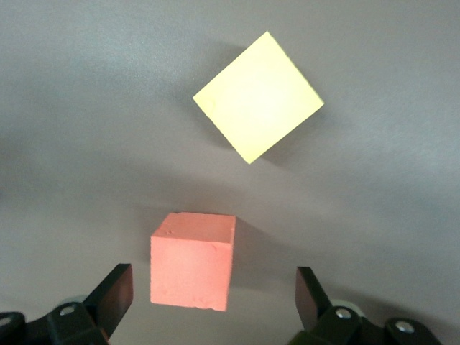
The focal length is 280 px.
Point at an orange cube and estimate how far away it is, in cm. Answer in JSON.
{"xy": [192, 260], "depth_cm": 21.2}
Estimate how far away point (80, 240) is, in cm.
28.3
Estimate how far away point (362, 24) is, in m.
0.219
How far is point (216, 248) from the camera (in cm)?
20.8
